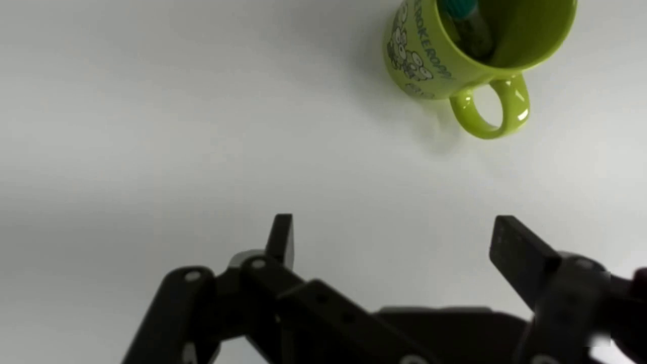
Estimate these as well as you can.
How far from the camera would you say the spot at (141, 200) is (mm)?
Seen from the camera, the spot at (141, 200) lies at a depth of 271 millimetres.
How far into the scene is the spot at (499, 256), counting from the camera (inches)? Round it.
The spot at (499, 256) is at a depth of 6 inches.
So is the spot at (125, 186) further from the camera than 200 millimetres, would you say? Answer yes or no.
yes
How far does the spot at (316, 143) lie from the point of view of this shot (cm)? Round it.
The spot at (316, 143) sits 28 centimetres from the camera.
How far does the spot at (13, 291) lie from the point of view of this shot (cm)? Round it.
Measured from the camera, the spot at (13, 291) is 26 centimetres away.
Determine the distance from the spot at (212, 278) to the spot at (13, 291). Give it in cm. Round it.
The spot at (13, 291) lies at a distance from the spot at (212, 278) of about 25 centimetres.
